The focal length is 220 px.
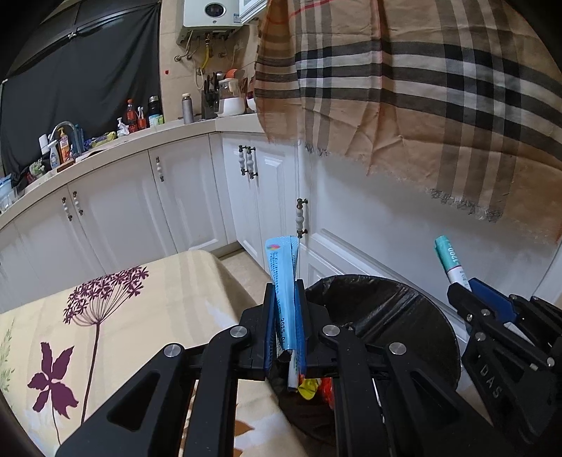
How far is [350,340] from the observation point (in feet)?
0.234

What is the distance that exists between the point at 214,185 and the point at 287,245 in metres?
0.979

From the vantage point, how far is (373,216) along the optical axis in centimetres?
39.7

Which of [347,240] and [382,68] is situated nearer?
[382,68]

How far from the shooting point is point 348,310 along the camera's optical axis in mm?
346

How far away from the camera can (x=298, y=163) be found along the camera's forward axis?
0.532 metres

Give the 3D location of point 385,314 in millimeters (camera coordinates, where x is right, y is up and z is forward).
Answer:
(168, -130, 312)

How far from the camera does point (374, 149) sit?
0.268 meters

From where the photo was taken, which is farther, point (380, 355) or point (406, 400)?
point (380, 355)

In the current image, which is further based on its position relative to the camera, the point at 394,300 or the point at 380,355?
the point at 394,300

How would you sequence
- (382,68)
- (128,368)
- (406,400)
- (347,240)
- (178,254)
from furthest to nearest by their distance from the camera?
(347,240) → (178,254) → (382,68) → (128,368) → (406,400)

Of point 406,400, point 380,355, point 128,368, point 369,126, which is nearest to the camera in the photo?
point 406,400

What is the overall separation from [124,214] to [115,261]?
259 millimetres

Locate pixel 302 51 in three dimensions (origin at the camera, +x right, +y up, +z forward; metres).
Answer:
(0.035, 0.352, 0.299)

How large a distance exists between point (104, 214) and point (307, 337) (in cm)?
106.9

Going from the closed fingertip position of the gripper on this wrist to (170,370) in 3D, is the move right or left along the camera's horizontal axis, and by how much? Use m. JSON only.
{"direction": "left", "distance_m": 0.037}

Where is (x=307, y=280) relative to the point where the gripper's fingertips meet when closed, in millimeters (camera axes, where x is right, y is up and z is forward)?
(78, -112, 571)

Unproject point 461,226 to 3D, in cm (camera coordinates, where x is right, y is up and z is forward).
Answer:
(26.9, 1.5, 24.6)

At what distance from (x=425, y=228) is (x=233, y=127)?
706mm

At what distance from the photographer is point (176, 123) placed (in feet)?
3.824

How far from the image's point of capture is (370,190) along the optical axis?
0.381 meters

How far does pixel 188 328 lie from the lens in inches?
7.34

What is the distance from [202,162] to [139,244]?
51.3 centimetres

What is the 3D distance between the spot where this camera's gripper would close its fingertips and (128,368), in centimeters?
17.9

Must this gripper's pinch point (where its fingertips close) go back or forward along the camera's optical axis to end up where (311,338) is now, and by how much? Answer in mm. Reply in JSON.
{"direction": "back", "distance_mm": 54}

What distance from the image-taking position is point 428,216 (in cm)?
29.4

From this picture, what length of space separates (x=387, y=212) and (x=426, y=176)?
14.0 centimetres
